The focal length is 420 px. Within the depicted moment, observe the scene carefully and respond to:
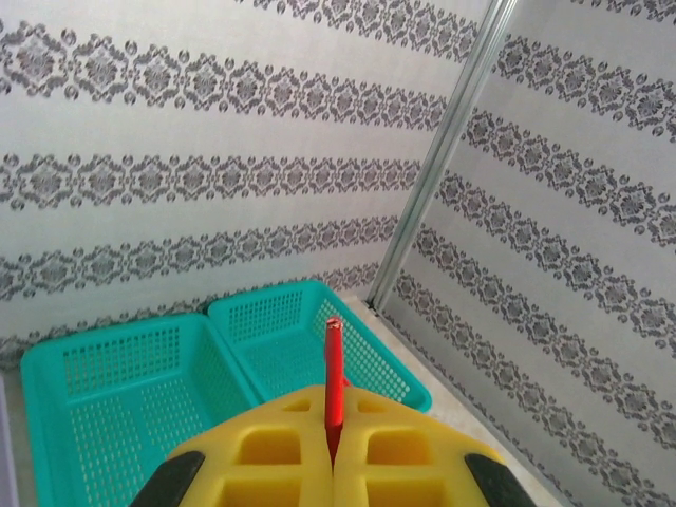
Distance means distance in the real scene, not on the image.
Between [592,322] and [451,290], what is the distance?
0.284m

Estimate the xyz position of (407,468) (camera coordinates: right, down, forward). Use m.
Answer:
(0.011, 0.031, 0.060)

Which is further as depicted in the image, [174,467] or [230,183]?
[230,183]

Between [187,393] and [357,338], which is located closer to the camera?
[187,393]

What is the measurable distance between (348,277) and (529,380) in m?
0.436

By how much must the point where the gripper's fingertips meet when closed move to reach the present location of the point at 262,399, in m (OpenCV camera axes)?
(-0.099, 0.171, 0.503)

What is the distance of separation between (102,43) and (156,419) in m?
0.516

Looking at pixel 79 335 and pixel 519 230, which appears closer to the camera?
pixel 79 335

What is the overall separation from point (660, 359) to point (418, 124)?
0.568 m

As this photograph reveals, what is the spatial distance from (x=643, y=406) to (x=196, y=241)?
2.517 ft

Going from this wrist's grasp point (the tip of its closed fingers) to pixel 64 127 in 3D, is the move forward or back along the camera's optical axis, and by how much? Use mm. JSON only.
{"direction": "forward", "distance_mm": 369}

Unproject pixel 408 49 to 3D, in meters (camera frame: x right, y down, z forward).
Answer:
(0.129, -0.347, 0.690)

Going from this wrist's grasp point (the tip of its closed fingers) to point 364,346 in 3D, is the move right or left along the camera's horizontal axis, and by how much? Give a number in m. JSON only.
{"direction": "right", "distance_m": 0.063}

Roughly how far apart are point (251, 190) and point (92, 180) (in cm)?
23.2

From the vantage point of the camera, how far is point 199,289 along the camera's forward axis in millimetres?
727

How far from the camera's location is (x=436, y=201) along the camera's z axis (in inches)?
36.13

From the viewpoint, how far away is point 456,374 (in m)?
0.937

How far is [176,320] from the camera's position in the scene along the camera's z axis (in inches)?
26.54

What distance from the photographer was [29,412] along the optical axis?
1.606 feet

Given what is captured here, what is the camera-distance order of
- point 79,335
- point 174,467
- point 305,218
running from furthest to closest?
point 305,218 → point 79,335 → point 174,467

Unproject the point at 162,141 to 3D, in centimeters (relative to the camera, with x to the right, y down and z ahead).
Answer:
(-22.0, -15.1, 53.8)

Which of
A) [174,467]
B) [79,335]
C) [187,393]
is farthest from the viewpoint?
[187,393]

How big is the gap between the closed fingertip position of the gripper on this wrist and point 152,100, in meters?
0.515

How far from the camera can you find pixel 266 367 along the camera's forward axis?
0.779 metres

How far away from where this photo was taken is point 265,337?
833 millimetres

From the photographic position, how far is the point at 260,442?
0.072 meters

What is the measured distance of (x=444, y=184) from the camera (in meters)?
0.896
